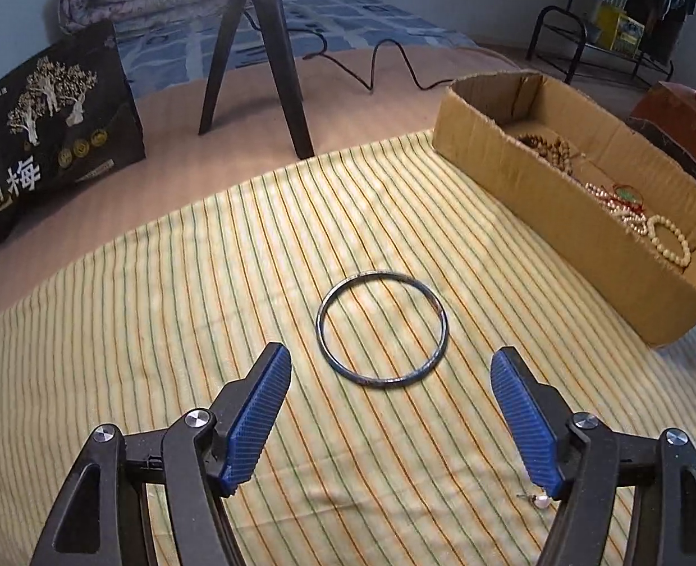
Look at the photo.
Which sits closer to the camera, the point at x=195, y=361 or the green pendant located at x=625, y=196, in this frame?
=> the point at x=195, y=361
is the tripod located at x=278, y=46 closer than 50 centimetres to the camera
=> yep
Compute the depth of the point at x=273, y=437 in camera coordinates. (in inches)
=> 6.0 inches
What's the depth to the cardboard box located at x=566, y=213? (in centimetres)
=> 18.8 centimetres
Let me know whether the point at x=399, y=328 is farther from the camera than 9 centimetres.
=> yep
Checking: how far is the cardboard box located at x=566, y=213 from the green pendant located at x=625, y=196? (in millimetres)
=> 154 millimetres
